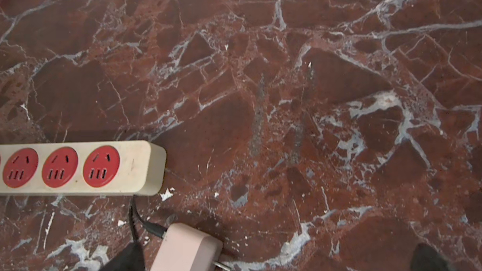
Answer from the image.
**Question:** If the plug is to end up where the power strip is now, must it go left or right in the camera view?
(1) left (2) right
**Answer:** (1)

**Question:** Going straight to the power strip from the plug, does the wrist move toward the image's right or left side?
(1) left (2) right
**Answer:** (1)

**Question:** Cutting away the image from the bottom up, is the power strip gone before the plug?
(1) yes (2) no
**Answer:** (2)

